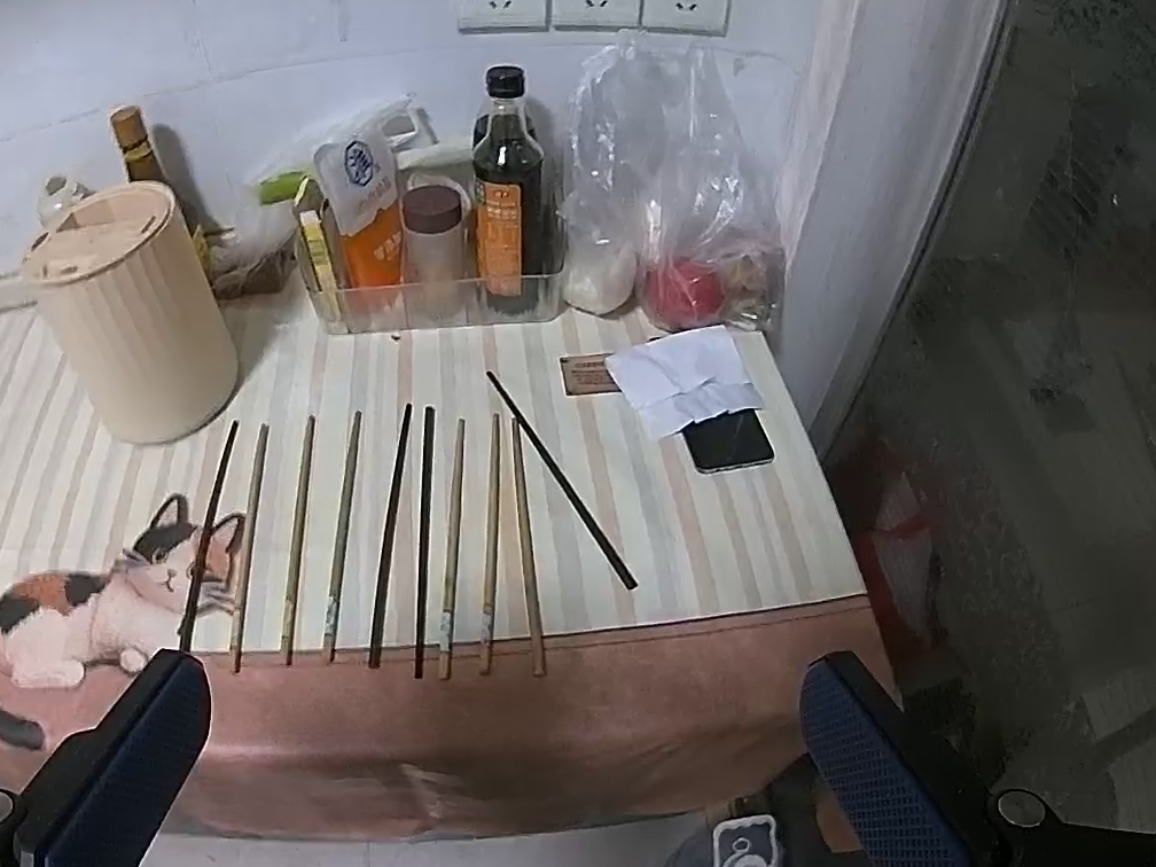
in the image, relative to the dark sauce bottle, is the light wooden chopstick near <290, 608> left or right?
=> left
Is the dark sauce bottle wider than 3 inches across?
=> no
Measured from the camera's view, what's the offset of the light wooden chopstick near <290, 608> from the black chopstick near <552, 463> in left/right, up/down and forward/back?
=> left by 7.7 inches; down by 4.2 inches; back by 3.0 inches
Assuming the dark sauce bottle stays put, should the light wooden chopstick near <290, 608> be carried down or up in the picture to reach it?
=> up
